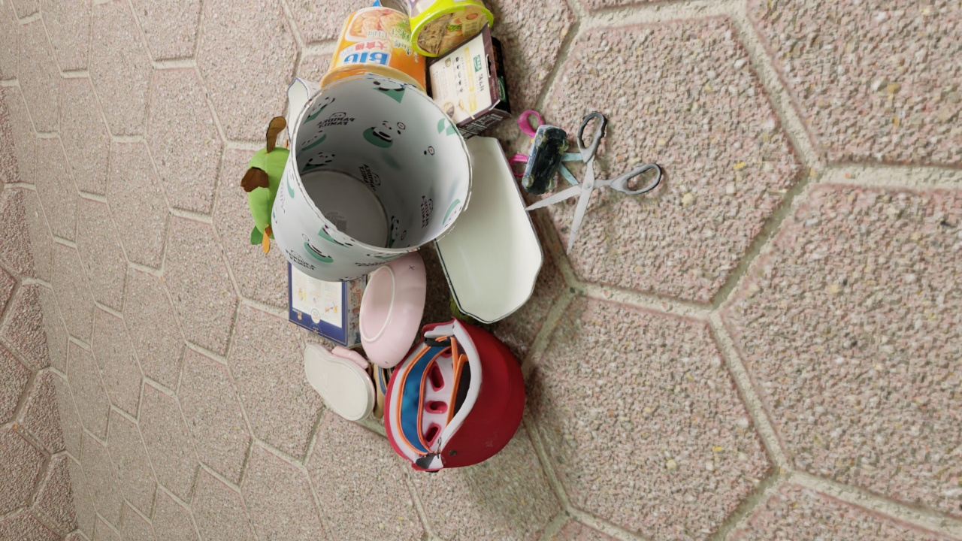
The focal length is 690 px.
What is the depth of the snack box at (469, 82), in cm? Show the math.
Edges: (452, 50), (498, 123)
Physical size ≈ 11.4 cm
Size in the image = √((498 - 452)² + (123 - 50)²) = 86 px
Depth = focal length × physical size / size in the image = 690 × 11.4 / 86 = 91.5 cm
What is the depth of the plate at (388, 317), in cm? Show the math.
Edges: (408, 253), (388, 368)
Physical size ≈ 18.2 cm
Size in the image = √((408 - 388)² + (368 - 253)²) = 117 px
Depth = focal length × physical size / size in the image = 690 × 18.2 / 117 = 107.3 cm
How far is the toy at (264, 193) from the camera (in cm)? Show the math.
Edges: (277, 116), (252, 244)
Physical size ≈ 21.9 cm
Size in the image = √((277 - 252)² + (244 - 116)²) = 130 px
Depth = focal length × physical size / size in the image = 690 × 21.9 / 130 = 116.2 cm
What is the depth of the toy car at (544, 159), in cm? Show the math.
Edges: (556, 126), (533, 195)
Physical size ≈ 9.1 cm
Size in the image = √((556 - 533)² + (195 - 126)²) = 73 px
Depth = focal length × physical size / size in the image = 690 × 9.1 / 73 = 86.0 cm
